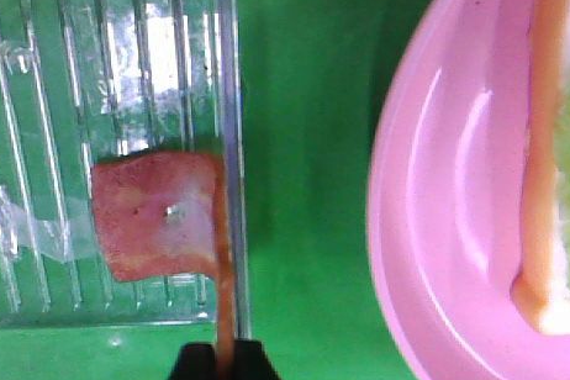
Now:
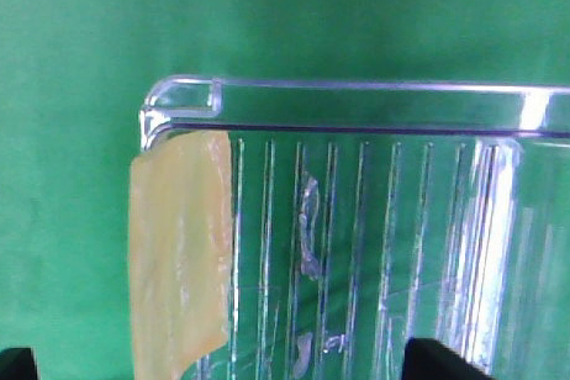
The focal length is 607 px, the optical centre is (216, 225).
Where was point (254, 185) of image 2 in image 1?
out of view
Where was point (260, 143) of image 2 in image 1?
out of view
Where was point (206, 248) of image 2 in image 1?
out of view
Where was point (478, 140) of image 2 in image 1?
out of view
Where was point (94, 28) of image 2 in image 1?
out of view
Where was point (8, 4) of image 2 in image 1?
out of view
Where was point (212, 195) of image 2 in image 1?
out of view
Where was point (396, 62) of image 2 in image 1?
out of view
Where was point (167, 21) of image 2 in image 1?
out of view
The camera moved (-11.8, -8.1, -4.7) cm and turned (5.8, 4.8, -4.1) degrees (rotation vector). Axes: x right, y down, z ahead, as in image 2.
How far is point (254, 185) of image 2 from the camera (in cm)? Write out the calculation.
Match in image 1: out of view, so can't triangulate
Depth by eye ≈ 21.7 cm
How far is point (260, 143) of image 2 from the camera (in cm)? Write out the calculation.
Match in image 1: out of view, so can't triangulate
Depth by eye ≈ 21.3 cm
